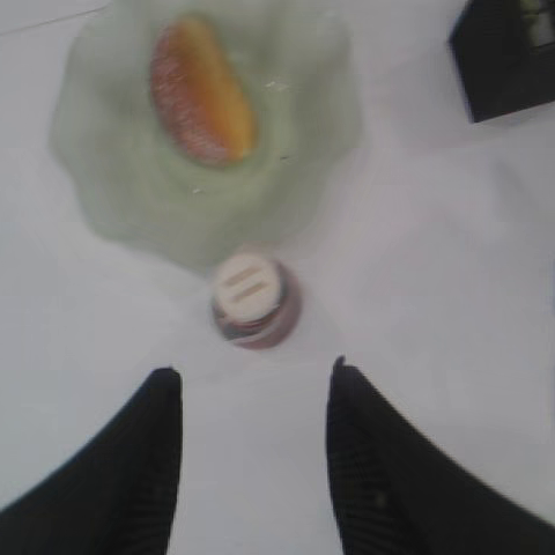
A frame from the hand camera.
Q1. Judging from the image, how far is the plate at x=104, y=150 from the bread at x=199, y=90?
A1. roughly 8.9 centimetres

